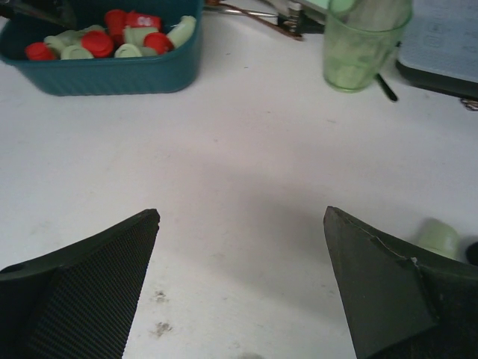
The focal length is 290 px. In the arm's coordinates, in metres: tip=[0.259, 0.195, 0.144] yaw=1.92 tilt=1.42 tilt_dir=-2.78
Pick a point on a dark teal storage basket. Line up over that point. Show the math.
Dark teal storage basket: pixel (168, 72)
Where the gripper would land: (247, 277)
Offset right in the image: about -0.086 m
Offset up in the image: about 0.219 m
Image right, in the arm's axes = (cos(yaw), sin(yaw)) = (cos(1.92), sin(1.92)) = (-0.342, 0.940)
Image up, in the arm's axes = (-sin(yaw), cos(yaw)) = (-0.940, -0.342)
Move = offset right * image right + offset up * image up = -0.086 * (-0.342, 0.940) + 0.219 * (-0.940, -0.342) = (-0.176, -0.156) m
New position = tip + move = (0.259, 0.195) + (-0.176, -0.156) = (0.083, 0.039) m
Distance to move = sqrt((-0.176)^2 + (-0.156)^2) = 0.235 m
Lined up before moving (within 0.02 m)? 0.235 >= 0.02, so no
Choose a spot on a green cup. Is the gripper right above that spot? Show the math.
Green cup: pixel (359, 19)
Where the gripper would land: (247, 277)
Offset right in the image: about 0.137 m
Offset up in the image: about 0.278 m
Image right, in the arm's axes = (cos(yaw), sin(yaw)) = (cos(1.92), sin(1.92)) = (-0.342, 0.940)
Image up, in the arm's axes = (-sin(yaw), cos(yaw)) = (-0.940, -0.342)
Move = offset right * image right + offset up * image up = 0.137 * (-0.342, 0.940) + 0.278 * (-0.940, -0.342) = (-0.308, 0.034) m
New position = tip + move = (0.259, 0.195) + (-0.308, 0.034) = (-0.049, 0.229) m
Distance to move = sqrt((-0.308)^2 + 0.034^2) = 0.310 m
Lined up (within 0.02 m)? 0.310 >= 0.02, so no
